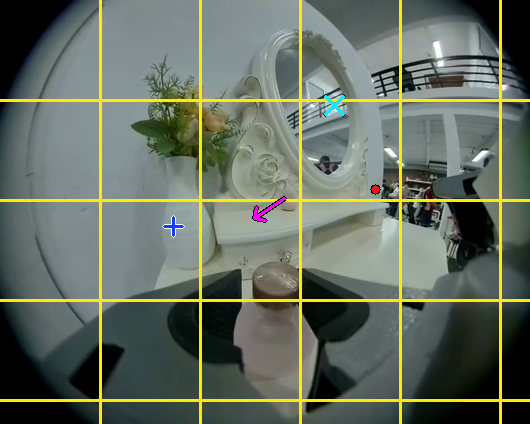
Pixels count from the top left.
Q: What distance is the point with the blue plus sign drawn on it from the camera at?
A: Around 17.6 cm.
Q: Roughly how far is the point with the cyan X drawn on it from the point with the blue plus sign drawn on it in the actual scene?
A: Around 409.7 cm.
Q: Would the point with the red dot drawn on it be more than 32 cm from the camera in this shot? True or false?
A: True.
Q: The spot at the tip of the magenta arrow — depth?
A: Around 23.4 cm.
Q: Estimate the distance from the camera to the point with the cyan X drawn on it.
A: Around 245.8 cm.
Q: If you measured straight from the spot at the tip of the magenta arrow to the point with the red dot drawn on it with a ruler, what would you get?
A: Around 78.5 cm.
